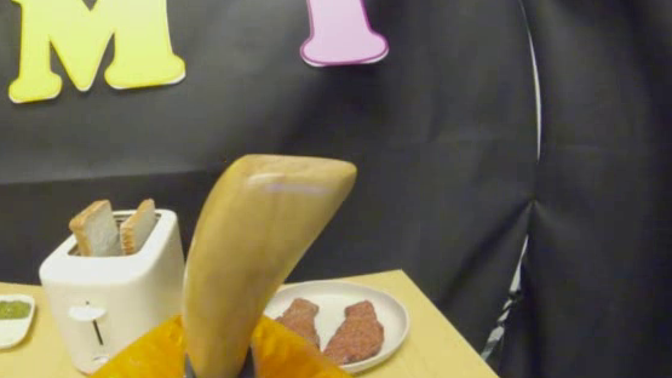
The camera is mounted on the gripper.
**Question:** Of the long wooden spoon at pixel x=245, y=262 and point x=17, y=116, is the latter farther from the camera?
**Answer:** Yes

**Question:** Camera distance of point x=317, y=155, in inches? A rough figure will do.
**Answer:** The depth is 28 inches.

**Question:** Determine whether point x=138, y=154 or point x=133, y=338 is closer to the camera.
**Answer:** The closer one is point x=133, y=338.

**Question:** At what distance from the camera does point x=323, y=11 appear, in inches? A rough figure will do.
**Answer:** About 26 inches from the camera.

